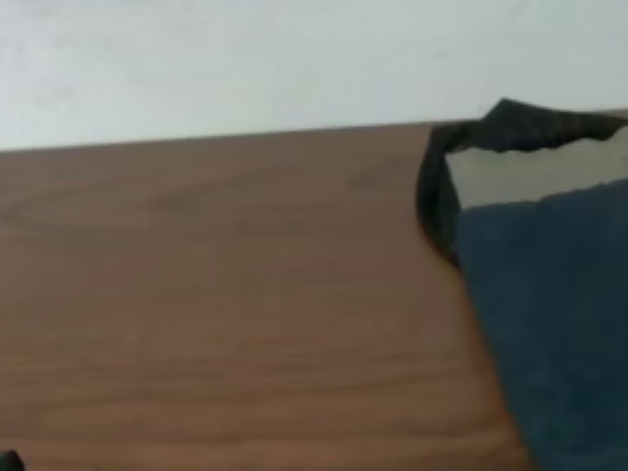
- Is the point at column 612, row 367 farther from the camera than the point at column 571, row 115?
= no
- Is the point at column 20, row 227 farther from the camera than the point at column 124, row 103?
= no
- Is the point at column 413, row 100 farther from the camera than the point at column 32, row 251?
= yes
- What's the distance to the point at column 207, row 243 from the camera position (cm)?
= 48
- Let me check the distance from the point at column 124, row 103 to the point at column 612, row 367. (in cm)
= 42
